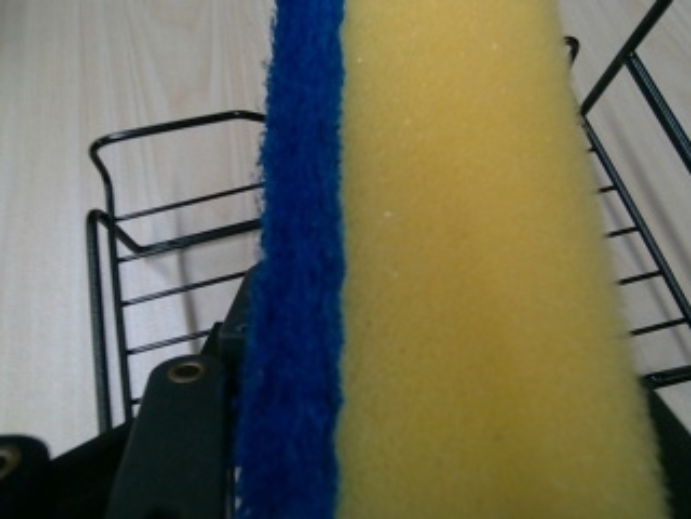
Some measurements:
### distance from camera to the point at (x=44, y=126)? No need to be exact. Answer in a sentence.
Looking through the camera, the point at (x=44, y=126) is about 238 mm away.

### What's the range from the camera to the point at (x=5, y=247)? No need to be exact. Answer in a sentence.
In camera coordinates, the point at (x=5, y=247) has a depth of 213 mm.

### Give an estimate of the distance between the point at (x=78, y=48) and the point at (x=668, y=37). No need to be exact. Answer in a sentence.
distance from the point at (x=78, y=48) to the point at (x=668, y=37) is roughly 319 mm

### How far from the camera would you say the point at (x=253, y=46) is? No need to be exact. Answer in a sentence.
Seen from the camera, the point at (x=253, y=46) lies at a depth of 255 mm.

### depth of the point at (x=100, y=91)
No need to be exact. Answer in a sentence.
The estimated depth of the point at (x=100, y=91) from the camera is 246 mm.

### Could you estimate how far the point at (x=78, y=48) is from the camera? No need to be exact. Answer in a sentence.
From the lens, the point at (x=78, y=48) is about 257 mm away.

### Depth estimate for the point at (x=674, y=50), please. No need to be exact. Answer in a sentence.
The distance from the camera to the point at (x=674, y=50) comes out to 248 mm.

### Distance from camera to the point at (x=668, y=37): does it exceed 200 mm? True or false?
true

